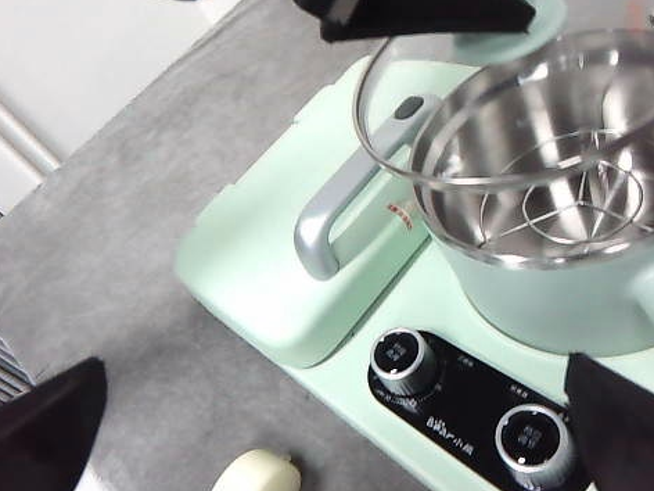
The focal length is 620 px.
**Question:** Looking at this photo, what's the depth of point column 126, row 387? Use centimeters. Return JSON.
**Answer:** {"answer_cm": 53.7}

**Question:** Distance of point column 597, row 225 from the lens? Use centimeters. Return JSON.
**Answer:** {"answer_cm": 32.1}

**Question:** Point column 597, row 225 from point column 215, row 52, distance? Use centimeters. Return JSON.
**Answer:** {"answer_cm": 69.6}

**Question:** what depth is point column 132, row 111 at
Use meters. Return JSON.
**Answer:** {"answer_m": 0.885}

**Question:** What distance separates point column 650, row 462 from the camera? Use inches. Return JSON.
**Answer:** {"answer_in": 3.7}

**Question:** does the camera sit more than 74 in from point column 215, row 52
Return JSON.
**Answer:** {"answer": false}

